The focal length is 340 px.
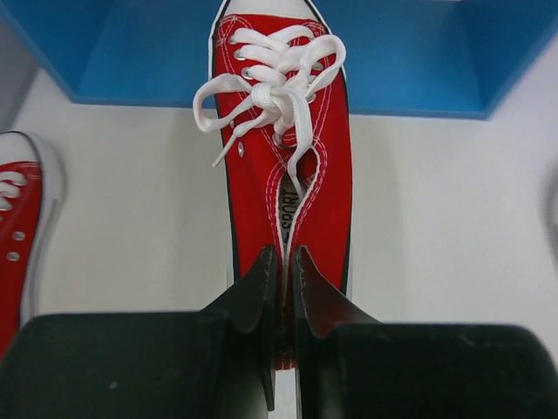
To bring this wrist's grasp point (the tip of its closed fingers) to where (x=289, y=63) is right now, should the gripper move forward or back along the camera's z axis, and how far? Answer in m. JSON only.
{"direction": "forward", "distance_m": 0.024}

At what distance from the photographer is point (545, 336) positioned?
30.6cm

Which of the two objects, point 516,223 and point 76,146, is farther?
point 76,146

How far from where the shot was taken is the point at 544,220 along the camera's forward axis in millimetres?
352

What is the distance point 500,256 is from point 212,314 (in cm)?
37.8

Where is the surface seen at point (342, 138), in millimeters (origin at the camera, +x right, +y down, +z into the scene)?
(29, -35, 166)

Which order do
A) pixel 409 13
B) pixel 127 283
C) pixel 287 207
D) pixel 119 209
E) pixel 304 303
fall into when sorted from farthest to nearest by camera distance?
pixel 409 13 → pixel 119 209 → pixel 127 283 → pixel 287 207 → pixel 304 303

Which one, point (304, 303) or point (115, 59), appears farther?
point (115, 59)

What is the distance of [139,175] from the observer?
380 millimetres

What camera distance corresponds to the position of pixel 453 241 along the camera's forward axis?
1.130 ft

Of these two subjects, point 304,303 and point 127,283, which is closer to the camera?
point 304,303

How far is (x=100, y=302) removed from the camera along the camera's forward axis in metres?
0.322

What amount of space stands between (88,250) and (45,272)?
0.145 ft

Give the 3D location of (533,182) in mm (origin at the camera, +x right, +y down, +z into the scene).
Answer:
(275, -31, 371)

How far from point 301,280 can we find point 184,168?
1.028 ft

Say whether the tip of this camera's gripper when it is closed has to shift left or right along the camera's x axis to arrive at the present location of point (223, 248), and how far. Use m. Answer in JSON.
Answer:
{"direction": "left", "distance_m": 0.061}

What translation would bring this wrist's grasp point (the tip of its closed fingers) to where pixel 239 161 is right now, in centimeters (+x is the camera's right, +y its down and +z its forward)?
(-2.2, -4.2, 1.2)

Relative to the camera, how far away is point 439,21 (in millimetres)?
462

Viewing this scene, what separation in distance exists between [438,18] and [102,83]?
454 mm

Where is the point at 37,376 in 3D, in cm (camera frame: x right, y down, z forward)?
(-2.3, 1.5, 3.1)

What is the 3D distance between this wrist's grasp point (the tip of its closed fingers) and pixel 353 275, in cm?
19.9

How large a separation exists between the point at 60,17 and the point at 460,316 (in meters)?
0.538

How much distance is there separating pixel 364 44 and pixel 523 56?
0.626 feet

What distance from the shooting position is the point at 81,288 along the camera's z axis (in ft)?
1.074

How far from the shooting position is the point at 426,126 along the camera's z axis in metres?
0.404

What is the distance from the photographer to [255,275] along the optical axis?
106mm

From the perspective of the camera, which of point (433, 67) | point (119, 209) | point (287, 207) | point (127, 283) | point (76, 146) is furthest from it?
point (433, 67)
